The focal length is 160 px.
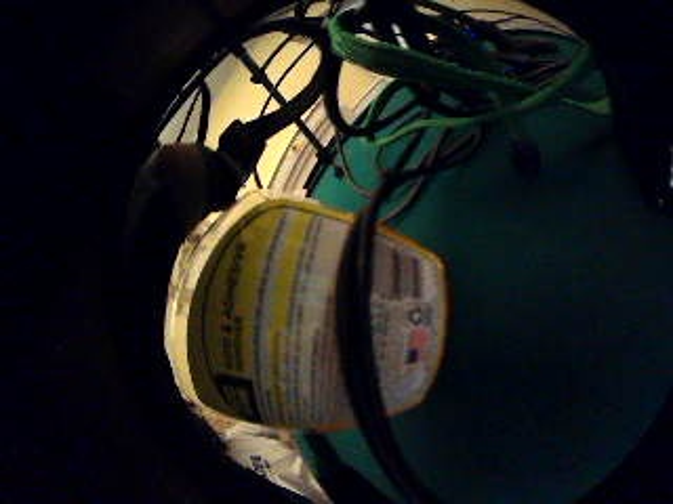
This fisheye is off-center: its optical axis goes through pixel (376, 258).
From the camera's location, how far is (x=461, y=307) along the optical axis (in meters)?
0.088

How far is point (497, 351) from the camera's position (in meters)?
0.061

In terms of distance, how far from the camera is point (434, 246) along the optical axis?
0.118 metres

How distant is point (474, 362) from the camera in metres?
0.069

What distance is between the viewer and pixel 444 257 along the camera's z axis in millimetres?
108

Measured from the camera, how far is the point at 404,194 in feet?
0.531

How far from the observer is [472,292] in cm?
8.5

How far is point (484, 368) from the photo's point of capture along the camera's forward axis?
6.2 cm

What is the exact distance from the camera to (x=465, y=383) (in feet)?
0.219

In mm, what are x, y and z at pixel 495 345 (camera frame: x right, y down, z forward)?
(62, 46, 63)
